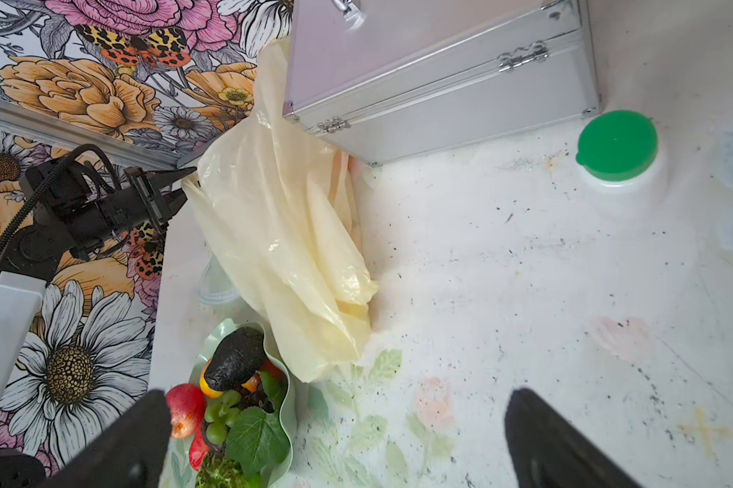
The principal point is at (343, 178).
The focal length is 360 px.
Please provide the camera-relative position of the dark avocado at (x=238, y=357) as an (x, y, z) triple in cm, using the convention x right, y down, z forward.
(-12.1, 17.5, 44.1)
